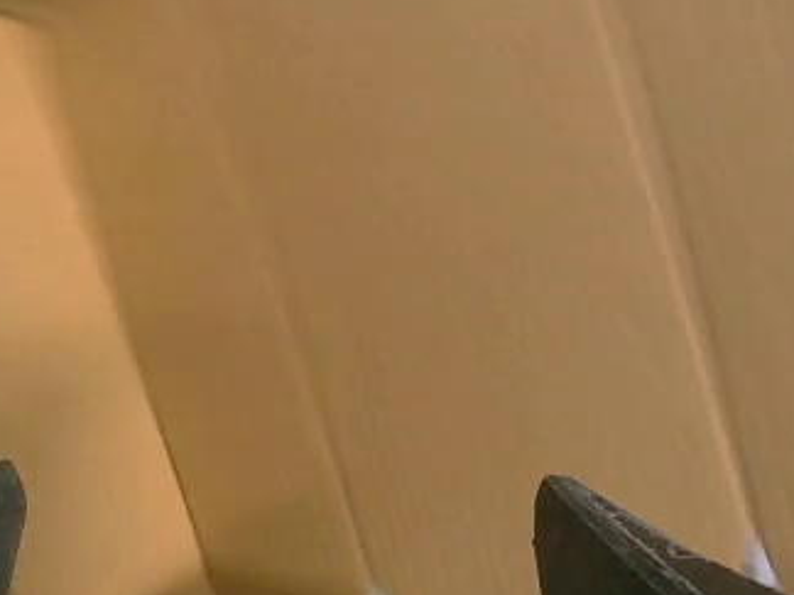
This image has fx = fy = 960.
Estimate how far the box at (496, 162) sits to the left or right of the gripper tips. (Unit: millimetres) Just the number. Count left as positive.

-43

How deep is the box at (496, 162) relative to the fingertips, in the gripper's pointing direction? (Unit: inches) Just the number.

3.0

